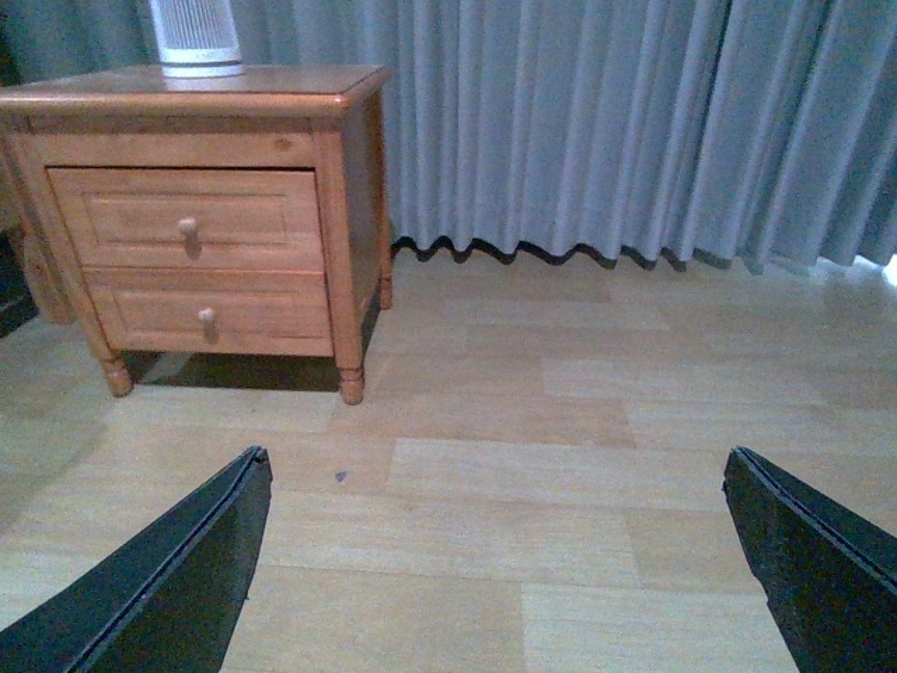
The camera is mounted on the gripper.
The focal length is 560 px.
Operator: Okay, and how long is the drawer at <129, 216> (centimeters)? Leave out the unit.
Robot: 36.2
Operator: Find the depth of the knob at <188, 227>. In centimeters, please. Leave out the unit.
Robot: 78.1
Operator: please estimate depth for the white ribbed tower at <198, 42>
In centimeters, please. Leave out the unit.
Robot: 84.5
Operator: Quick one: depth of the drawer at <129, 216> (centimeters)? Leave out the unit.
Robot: 77.7
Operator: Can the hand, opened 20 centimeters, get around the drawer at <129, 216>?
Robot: Yes
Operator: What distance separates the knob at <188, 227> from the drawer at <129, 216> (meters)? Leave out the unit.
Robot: 0.083
